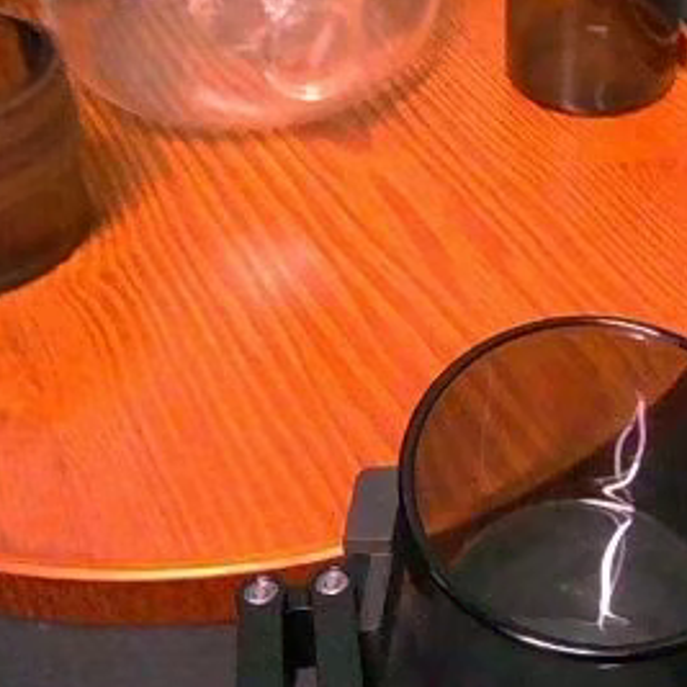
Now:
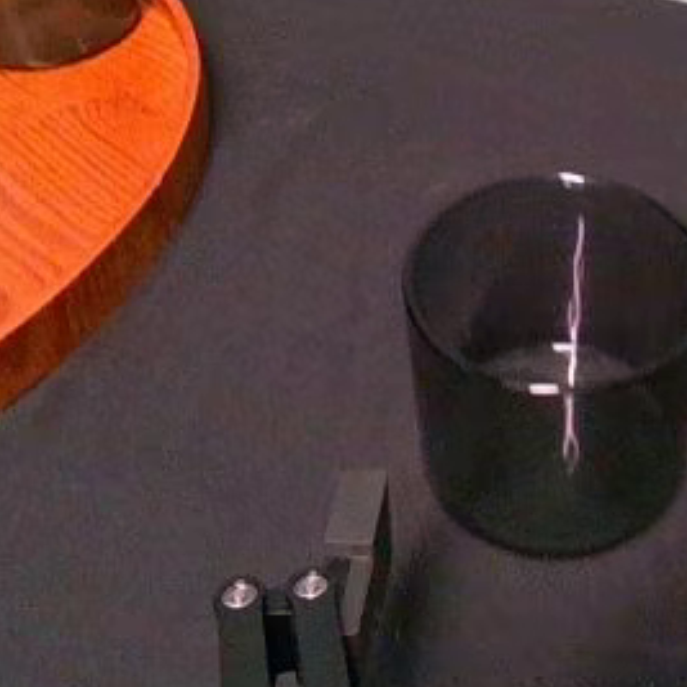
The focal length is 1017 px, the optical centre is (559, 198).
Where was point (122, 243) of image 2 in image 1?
out of view
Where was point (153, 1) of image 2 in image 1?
out of view
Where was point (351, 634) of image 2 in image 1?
on the gripper
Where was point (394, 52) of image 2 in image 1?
out of view
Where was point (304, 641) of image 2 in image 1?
on the gripper
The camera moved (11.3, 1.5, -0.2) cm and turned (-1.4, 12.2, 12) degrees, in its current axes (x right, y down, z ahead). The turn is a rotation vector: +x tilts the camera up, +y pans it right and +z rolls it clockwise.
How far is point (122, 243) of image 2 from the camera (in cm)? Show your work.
In image 1: out of view, so can't triangulate
Estimated depth ≈ 28.2 cm
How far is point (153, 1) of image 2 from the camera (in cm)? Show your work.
In image 1: out of view, so can't triangulate
Estimated depth ≈ 40.0 cm
